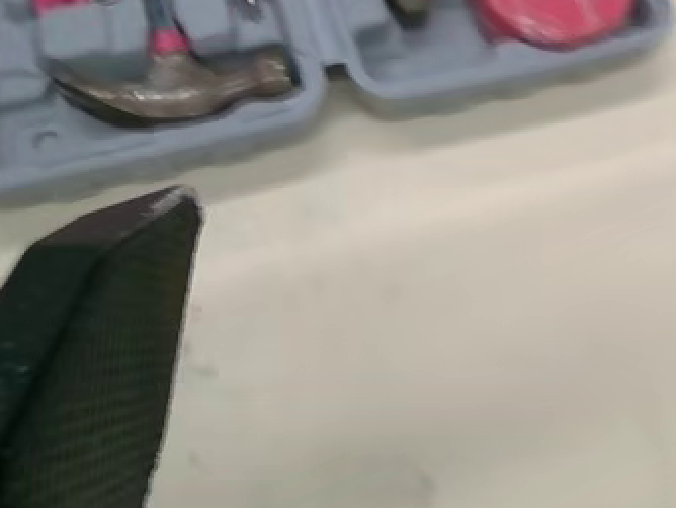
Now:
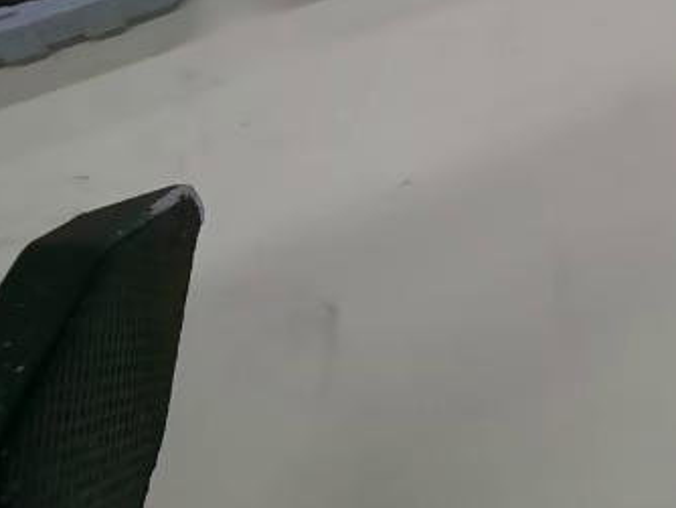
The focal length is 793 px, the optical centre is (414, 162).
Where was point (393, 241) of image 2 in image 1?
[496, 416]
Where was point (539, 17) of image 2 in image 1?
[663, 188]
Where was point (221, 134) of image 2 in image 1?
[334, 279]
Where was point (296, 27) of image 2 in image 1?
[418, 172]
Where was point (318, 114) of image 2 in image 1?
[432, 268]
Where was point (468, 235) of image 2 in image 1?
[573, 419]
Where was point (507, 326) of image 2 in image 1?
out of view
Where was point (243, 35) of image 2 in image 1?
[365, 175]
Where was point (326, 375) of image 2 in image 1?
out of view
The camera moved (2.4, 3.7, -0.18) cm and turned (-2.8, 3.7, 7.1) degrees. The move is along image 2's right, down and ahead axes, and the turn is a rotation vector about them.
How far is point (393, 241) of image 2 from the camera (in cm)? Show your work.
Same point in image 1: (496, 416)
Lens distortion: small
With the camera's turn undone = (496, 416) rotated by (2.8, -3.7, -7.1) degrees = (472, 364)
Parallax in y = 364 − 241 = 123 px
Pixels from centre = 364 − 162 = 202 px
Depth = (focal length × move down − pixels from centre × move ahead) / parallax = (793 × 3.7 − 202 × (-0.18)) / 123 = (2934.1 − (-36.36)) / 123 = 2970.46 / 123 = 24.2 cm
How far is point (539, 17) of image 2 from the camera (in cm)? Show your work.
Same point in image 1: (663, 188)
Lens distortion: small
With the camera's turn undone = (663, 188) rotated by (2.8, -3.7, -7.1) degrees = (607, 122)
Parallax in y = 122 − 17 = 105 px
Pixels from centre = 122 − 162 = -40 px
Depth = (focal length × move down − pixels from centre × move ahead) / parallax = (793 × 3.7 − (-40) × (-0.18)) / 105 = (2934.1 − 7.2) / 105 = 2926.9 / 105 = 27.9 cm
